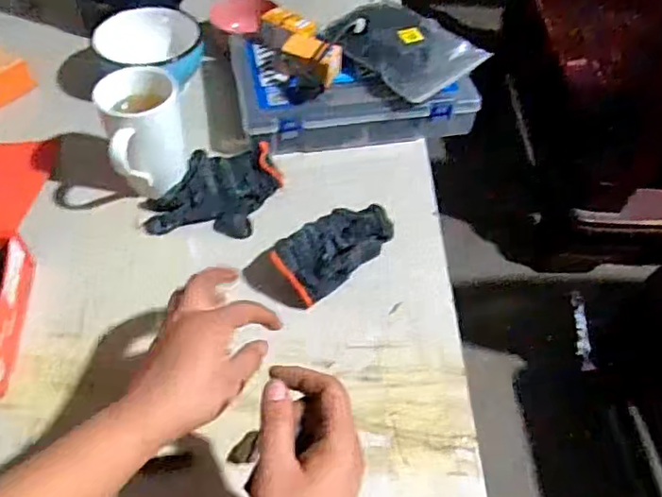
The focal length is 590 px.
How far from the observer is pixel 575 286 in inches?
42.83

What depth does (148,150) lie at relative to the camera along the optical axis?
0.63 m

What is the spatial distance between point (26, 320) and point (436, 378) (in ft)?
1.28

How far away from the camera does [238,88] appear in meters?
0.72

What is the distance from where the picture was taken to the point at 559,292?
111.9 centimetres

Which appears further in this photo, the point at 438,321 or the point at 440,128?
the point at 440,128

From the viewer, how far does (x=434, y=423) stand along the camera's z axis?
52.2 cm

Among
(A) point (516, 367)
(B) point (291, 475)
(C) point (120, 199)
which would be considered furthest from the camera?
(A) point (516, 367)

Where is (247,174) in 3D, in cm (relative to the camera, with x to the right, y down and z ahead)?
(-9.5, -8.5, 67.2)

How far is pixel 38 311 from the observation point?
0.57m

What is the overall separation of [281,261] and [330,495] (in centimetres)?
27.4

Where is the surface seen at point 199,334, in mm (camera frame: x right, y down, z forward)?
(-98, 64, 437)

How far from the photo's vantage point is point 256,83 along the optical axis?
0.72m

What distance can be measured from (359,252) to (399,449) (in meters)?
0.19

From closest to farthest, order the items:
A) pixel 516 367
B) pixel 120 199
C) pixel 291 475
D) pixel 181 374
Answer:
pixel 291 475, pixel 181 374, pixel 120 199, pixel 516 367

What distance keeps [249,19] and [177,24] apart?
0.384 ft

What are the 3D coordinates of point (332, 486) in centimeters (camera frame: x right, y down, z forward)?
(0.1, 14.0, 34.7)

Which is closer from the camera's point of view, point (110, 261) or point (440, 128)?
point (110, 261)

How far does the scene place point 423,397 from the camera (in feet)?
1.76

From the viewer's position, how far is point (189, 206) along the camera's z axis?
0.65 m

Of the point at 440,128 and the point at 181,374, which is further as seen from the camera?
the point at 440,128

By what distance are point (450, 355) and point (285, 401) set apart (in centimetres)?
23.4

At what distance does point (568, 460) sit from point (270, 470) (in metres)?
0.88
